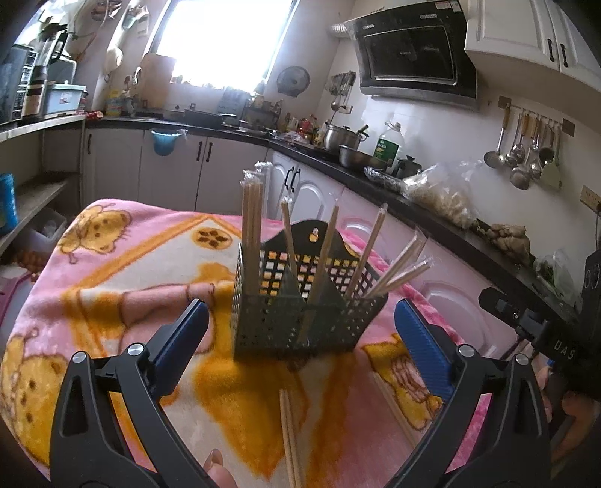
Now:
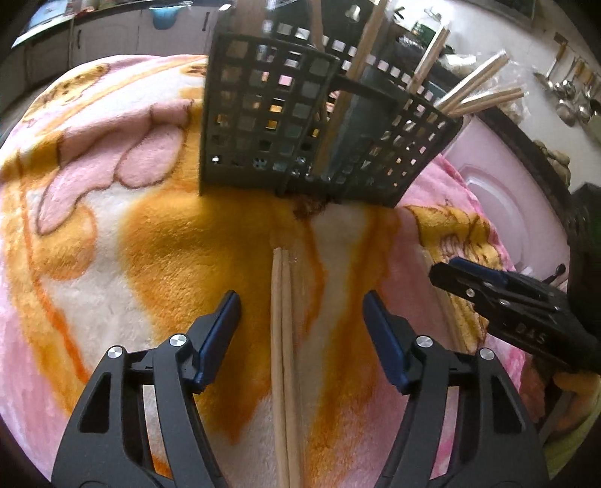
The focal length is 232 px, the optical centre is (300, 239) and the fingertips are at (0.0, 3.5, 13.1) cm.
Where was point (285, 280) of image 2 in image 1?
[287, 405]
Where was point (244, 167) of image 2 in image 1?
[258, 346]
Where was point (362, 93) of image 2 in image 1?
[319, 308]
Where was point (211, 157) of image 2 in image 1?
[240, 343]
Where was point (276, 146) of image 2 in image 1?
[274, 336]
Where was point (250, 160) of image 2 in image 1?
[261, 343]
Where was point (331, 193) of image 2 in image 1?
[310, 352]
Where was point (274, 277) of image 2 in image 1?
[281, 404]
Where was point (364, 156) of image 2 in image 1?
[326, 332]
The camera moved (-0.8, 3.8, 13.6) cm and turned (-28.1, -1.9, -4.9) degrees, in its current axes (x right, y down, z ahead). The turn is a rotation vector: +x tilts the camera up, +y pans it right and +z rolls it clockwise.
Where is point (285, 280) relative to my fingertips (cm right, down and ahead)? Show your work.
Same point in image 1: (287, 405)
Lens distortion: too large to triangulate
Estimated depth: about 12.9 cm
Right of the camera = (x - centre x) * depth / focal length = (285 - 300) * 12.9 / 232 = -0.8 cm
Down from the camera = (y - centre y) * depth / focal length = (280 - 239) * 12.9 / 232 = 2.3 cm
From the fingertips = (right, down, depth) - fingertips = (-0.8, 2.3, 12.9) - (0.0, 3.5, 13.1) = (-0.8, -1.2, -0.2) cm
If I closed now, would that point be between the fingertips? maybe
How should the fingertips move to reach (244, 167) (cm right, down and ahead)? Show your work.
Same point in image 1: (258, 346)
Lens distortion: too large to triangulate
Estimated depth: about 14.4 cm
Right of the camera: about -3.7 cm
Down from the camera: about -4.7 cm
From the fingertips = (right, down, depth) - fingertips = (-3.7, -4.7, 14.4) - (0.0, 3.5, 13.1) = (-3.7, -8.2, 1.3) cm
If I closed now, would that point be between the fingertips? no
